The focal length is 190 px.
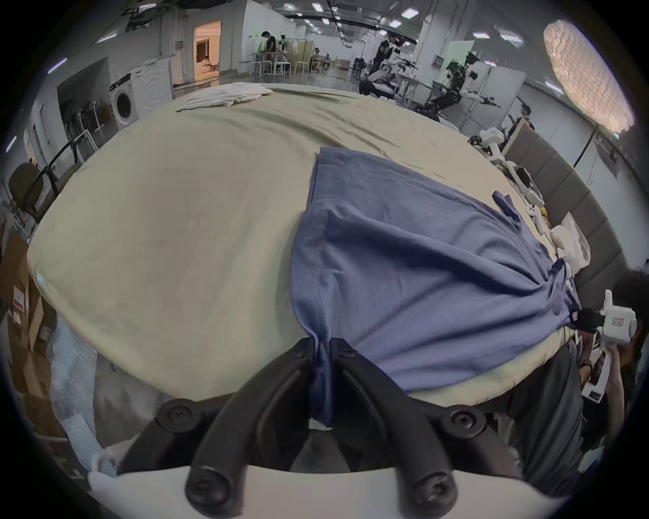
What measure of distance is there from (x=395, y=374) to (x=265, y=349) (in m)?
0.097

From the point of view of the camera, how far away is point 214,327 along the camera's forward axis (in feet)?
0.396

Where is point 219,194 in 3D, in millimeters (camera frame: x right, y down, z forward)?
(-120, -75, 189)

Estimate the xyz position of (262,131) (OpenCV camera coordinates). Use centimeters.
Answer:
(-11.3, -23.1, 28.3)

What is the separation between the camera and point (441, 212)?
23.8 cm

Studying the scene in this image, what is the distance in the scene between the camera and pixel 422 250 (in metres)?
0.179

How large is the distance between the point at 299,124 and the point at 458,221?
337 mm

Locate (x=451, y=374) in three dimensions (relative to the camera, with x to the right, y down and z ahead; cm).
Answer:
(11.2, 10.1, 12.6)

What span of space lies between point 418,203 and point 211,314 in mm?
268

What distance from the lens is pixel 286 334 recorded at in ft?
0.424

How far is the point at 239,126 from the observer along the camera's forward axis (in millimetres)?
291

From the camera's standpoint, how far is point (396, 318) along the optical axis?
0.147 m

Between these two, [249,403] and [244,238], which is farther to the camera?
[244,238]

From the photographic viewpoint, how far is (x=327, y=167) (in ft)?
0.783

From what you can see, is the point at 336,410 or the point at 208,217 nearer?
the point at 336,410

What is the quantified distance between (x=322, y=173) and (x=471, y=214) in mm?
254

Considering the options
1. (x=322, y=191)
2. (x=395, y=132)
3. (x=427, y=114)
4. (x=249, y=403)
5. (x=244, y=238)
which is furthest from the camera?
(x=427, y=114)

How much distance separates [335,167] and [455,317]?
0.763 ft

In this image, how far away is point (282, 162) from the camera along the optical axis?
0.236 metres

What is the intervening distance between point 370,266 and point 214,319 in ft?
0.450

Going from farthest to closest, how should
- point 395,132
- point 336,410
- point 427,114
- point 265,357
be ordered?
point 427,114 → point 395,132 → point 265,357 → point 336,410

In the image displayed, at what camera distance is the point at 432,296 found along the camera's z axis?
165mm
